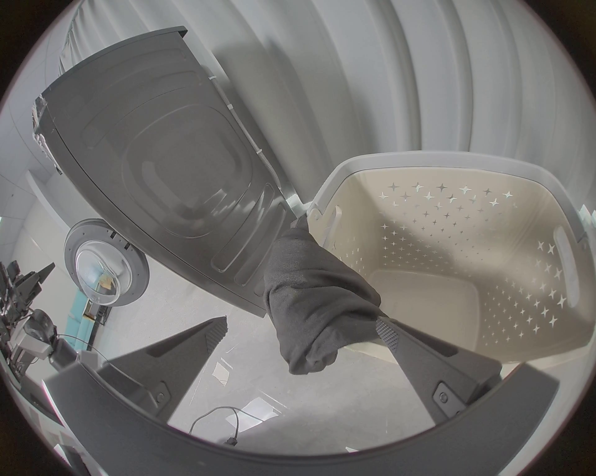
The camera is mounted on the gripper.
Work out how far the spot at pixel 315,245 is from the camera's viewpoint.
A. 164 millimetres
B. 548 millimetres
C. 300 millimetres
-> A. 164 millimetres
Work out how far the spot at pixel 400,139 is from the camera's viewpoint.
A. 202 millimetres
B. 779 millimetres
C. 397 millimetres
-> C. 397 millimetres
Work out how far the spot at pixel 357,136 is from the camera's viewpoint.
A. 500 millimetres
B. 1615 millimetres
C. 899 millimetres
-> A. 500 millimetres
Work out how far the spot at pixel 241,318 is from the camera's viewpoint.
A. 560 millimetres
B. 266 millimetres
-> A. 560 millimetres
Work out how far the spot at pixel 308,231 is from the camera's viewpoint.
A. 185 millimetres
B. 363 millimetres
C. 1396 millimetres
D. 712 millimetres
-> A. 185 millimetres
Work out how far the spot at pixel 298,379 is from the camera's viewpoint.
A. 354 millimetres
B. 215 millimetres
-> A. 354 millimetres
